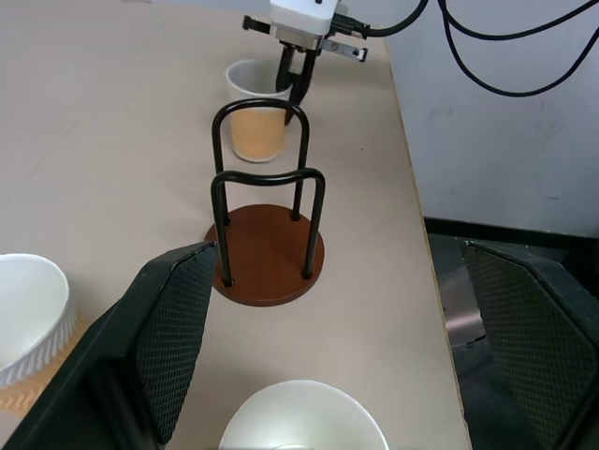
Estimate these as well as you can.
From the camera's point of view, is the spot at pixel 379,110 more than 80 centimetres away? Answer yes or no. No
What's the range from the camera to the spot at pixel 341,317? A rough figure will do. Approx. 29 centimetres
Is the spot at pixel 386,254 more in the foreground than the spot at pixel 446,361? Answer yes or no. No
